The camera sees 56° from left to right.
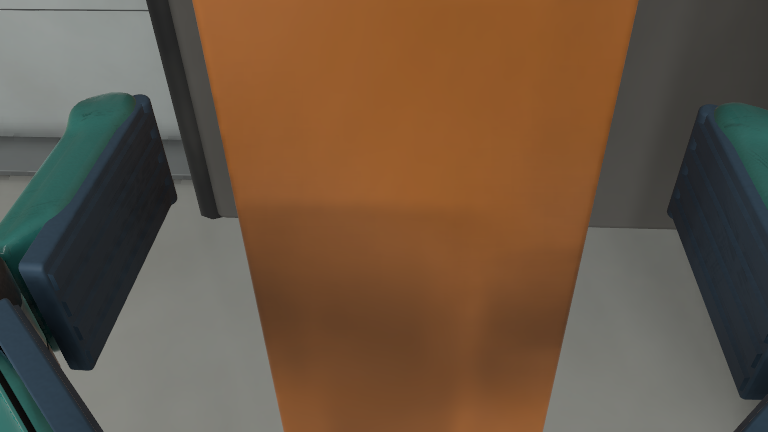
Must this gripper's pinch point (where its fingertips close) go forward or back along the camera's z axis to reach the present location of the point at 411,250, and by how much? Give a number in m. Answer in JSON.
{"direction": "back", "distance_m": 0.020}

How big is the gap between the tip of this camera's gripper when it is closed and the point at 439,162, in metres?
0.032

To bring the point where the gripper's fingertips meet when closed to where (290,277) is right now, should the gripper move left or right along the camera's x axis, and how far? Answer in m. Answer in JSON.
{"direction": "left", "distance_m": 0.022}

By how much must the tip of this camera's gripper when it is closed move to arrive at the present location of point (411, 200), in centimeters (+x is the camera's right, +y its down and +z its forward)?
(-0.2, 1.0, -2.7)

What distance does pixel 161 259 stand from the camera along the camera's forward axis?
3.142 feet

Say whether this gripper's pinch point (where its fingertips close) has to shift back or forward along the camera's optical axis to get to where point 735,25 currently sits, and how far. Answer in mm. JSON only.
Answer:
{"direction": "forward", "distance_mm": 130}

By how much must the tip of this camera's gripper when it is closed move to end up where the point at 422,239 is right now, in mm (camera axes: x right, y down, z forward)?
(0, 16, -21)

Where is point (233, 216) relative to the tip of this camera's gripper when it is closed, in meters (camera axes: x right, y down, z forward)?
(-0.079, 0.012, 0.211)

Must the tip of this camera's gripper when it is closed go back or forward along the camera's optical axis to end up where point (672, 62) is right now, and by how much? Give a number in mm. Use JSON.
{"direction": "forward", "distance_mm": 142}

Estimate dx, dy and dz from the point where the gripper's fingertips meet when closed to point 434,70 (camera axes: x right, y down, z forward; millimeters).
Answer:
(0, -7, -42)

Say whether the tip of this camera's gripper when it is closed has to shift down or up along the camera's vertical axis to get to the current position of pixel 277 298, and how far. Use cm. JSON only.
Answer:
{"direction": "down", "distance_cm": 2.7}

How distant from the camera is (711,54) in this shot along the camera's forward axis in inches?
10.79

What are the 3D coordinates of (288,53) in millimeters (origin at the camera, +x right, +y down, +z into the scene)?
(-12, -21, 94)

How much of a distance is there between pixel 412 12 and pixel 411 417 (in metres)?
0.089

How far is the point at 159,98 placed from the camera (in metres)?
1.096

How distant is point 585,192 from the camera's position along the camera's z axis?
0.106 m

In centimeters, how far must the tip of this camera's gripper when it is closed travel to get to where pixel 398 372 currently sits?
4.2

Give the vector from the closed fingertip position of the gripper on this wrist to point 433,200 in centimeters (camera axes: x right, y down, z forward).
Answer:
(0.1, 1.0, -2.7)

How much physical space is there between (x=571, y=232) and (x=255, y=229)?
0.050 metres

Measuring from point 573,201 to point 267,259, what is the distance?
50 mm
